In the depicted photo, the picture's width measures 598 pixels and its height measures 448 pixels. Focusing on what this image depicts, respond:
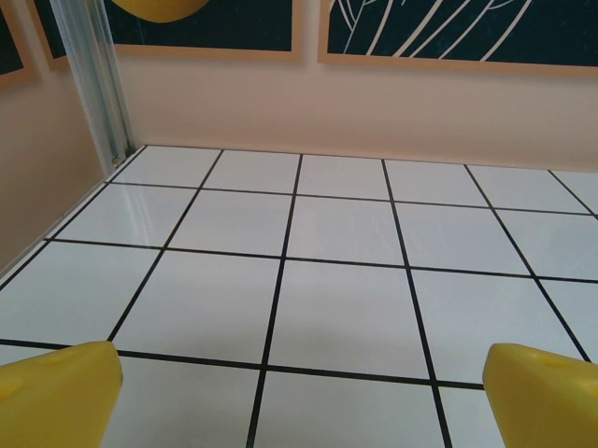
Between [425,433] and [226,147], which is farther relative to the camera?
[226,147]

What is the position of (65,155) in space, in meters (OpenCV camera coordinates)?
(-0.266, -0.081, 0.421)

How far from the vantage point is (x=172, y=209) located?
0.355 meters

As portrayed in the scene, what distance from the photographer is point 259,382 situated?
0.211 meters

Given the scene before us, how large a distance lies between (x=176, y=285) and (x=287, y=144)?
280 mm

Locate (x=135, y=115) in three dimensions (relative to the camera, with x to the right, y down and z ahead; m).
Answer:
(-0.219, -0.149, 0.495)

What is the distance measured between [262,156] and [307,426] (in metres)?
0.330

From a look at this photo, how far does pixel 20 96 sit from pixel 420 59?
0.422 metres

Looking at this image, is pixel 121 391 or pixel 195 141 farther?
pixel 195 141

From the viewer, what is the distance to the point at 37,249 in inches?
11.88

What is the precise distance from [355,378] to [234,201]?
0.705 ft

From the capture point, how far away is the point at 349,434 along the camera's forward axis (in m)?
0.189

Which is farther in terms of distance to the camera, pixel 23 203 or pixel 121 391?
pixel 23 203

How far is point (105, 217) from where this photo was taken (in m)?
0.341

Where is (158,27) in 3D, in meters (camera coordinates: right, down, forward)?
(-0.163, -0.233, 0.430)

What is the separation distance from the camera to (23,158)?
1.191 feet

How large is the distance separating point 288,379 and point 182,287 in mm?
107

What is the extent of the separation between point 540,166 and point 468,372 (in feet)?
1.208

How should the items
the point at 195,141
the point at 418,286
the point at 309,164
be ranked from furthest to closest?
the point at 195,141
the point at 309,164
the point at 418,286

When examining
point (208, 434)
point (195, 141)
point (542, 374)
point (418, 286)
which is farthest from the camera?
point (195, 141)

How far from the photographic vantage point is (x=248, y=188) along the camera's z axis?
39.3cm

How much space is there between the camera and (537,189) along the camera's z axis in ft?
1.326

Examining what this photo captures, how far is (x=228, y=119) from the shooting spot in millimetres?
484
